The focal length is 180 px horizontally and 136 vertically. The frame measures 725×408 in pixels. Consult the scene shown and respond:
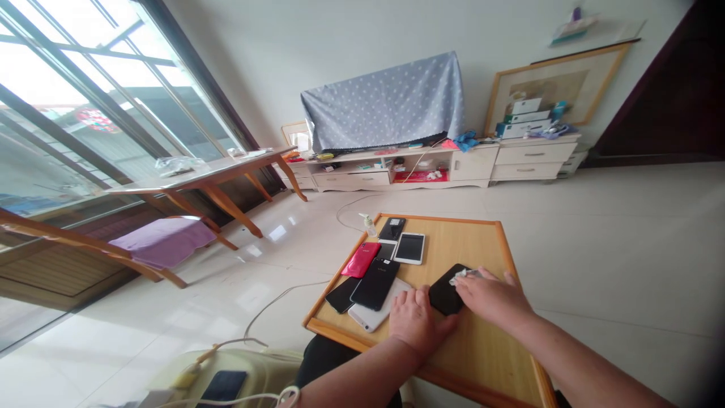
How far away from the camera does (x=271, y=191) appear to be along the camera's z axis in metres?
2.75

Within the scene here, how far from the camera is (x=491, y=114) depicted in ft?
5.11

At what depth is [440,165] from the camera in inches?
78.98

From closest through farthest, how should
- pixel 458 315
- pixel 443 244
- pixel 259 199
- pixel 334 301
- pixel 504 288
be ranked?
pixel 504 288
pixel 458 315
pixel 334 301
pixel 443 244
pixel 259 199

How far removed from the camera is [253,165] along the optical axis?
149.3 cm

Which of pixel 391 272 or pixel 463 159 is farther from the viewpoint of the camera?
pixel 463 159

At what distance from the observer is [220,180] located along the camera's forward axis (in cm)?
131.2

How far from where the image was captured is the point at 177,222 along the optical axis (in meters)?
1.41

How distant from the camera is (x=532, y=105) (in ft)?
4.28

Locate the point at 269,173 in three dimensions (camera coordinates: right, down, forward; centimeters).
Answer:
(-137.7, -69.9, 263.6)

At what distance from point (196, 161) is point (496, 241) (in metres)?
2.34

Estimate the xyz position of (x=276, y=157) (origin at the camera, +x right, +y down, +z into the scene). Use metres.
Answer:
(-0.809, -0.635, 1.661)

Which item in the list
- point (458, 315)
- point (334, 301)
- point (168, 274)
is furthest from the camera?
point (168, 274)

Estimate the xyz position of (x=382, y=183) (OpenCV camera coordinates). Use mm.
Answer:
(187, -361, 1897)

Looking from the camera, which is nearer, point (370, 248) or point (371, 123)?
point (370, 248)

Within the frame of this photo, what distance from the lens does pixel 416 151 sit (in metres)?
1.68

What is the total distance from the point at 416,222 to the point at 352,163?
1.57 metres

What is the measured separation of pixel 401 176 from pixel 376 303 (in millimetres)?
1759

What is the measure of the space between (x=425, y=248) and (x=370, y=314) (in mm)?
276

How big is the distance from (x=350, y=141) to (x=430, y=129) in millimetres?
773

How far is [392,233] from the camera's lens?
2.084 ft

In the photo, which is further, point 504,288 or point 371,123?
point 371,123

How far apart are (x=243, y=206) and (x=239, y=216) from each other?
991 mm
